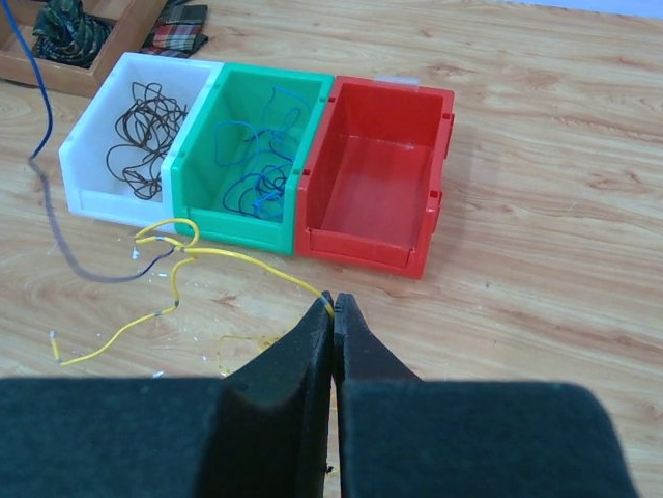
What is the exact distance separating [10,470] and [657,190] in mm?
546

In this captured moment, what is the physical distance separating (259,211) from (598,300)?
0.338 m

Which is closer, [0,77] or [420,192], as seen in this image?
[420,192]

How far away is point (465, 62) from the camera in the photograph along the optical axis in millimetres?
546

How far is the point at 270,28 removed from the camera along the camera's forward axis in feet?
2.012

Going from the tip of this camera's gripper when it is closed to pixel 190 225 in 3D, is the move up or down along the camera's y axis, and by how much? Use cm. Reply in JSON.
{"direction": "up", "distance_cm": 4.1}

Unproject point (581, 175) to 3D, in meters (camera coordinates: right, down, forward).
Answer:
(0.265, -0.077, 0.454)

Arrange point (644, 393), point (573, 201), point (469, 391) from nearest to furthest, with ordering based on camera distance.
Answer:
point (469, 391), point (644, 393), point (573, 201)

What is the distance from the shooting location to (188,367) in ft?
1.342

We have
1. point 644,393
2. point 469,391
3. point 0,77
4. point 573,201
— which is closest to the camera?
point 469,391

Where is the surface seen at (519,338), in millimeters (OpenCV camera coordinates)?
(167, 80, 386)

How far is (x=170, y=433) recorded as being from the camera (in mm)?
32

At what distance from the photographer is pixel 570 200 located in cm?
44.2

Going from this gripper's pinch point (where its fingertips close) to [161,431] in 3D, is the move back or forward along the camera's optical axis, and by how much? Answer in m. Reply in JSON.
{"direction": "back", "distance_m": 0.118}

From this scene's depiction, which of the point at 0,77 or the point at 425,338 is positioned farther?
the point at 0,77

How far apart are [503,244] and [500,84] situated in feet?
0.715

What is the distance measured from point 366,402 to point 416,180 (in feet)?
1.495

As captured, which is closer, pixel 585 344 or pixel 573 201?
pixel 585 344

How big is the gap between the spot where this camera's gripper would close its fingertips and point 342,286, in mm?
279

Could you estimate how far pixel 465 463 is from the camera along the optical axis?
0.096ft

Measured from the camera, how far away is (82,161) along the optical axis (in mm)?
456

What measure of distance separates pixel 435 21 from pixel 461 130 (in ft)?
0.628

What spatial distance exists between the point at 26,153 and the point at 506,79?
0.588 metres

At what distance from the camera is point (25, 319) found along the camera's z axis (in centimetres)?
45.1

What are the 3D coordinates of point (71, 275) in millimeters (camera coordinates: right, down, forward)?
(-265, 27, 468)

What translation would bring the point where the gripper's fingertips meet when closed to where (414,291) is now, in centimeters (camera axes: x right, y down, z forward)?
(7.7, 2.1, 26.9)

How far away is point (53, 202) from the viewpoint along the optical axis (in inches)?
20.24
